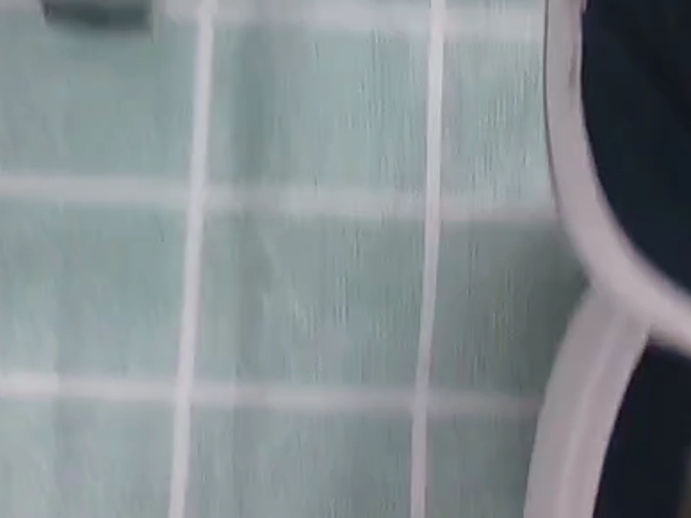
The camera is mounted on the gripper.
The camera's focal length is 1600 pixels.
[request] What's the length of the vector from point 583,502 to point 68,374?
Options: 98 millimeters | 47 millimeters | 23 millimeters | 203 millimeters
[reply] 98 millimeters
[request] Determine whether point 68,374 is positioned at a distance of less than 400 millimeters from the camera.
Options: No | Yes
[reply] Yes
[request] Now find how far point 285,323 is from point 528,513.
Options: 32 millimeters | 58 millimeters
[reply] 58 millimeters
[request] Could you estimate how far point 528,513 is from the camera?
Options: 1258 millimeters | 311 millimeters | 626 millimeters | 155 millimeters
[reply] 311 millimeters
